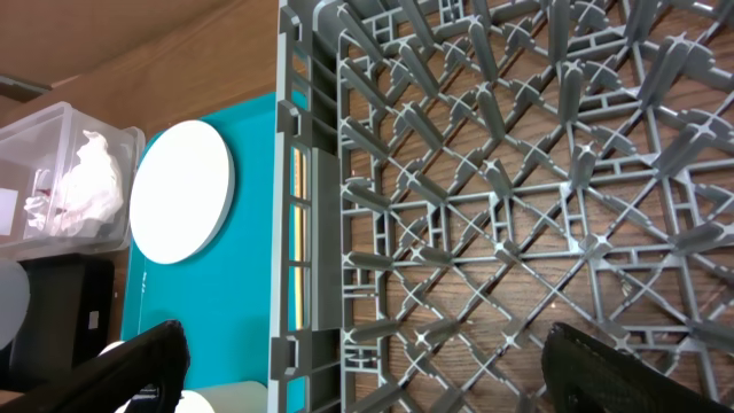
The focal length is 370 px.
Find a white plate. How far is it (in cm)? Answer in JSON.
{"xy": [181, 189], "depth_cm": 48.9}
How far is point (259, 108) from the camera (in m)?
0.451
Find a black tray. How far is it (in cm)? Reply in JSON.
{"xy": [57, 299], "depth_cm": 57.3}
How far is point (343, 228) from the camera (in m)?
0.356
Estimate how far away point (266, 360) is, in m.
0.383
